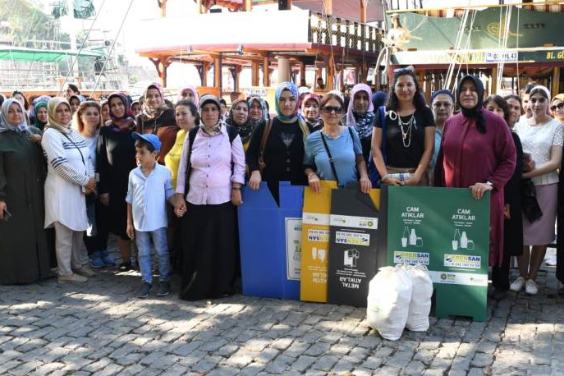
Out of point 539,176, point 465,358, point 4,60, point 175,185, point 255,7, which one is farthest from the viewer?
point 4,60

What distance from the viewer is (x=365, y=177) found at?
193 inches

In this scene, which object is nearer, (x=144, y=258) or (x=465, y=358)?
(x=465, y=358)

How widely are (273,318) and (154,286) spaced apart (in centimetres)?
158

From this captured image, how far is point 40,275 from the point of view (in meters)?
6.15

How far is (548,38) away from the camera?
45.1 ft

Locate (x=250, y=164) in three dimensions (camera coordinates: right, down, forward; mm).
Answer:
(-287, -219, 5348)

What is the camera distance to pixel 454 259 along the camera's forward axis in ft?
14.9

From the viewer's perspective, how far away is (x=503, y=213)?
4.77m

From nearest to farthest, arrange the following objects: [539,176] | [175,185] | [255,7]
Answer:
[539,176], [175,185], [255,7]

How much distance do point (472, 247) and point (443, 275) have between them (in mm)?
336

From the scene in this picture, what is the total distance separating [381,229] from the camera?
482 cm

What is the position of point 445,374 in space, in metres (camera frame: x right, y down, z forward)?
(1.09, 1.24, 3.72)

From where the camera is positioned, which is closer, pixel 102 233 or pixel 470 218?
pixel 470 218

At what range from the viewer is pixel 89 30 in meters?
9.80

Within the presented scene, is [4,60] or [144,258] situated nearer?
[144,258]

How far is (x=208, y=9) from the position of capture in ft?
98.1

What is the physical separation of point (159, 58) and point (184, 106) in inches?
876

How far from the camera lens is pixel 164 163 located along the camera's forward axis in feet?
20.1

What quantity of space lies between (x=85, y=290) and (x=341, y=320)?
271 centimetres

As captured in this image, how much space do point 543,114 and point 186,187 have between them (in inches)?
132

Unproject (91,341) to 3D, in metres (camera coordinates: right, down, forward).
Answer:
(-1.48, 1.19, 4.56)

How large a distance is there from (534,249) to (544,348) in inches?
54.8
